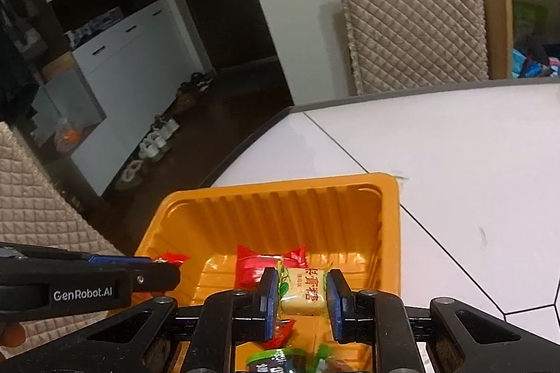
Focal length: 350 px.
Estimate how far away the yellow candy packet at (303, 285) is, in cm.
14.9
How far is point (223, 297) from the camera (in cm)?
9.3
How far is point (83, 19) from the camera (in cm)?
179.1
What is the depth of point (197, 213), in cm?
31.6
